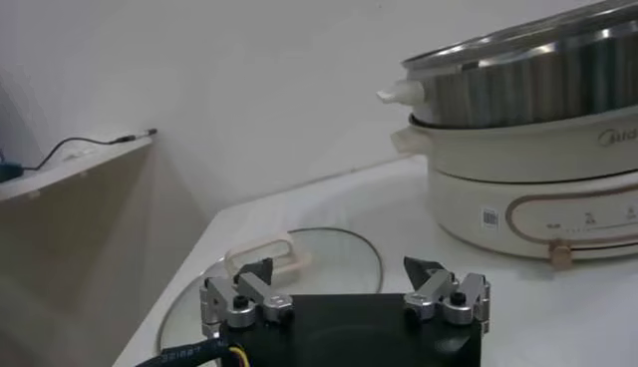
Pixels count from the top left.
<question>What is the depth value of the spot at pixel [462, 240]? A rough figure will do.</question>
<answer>roughly 0.40m</answer>
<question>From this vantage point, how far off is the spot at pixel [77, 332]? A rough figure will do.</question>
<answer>roughly 0.92m</answer>
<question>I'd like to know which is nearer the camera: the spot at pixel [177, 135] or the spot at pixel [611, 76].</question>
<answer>the spot at pixel [611, 76]</answer>
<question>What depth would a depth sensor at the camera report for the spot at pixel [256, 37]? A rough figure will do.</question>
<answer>roughly 0.67m</answer>
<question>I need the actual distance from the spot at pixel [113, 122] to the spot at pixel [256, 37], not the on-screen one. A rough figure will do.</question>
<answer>roughly 0.38m</answer>
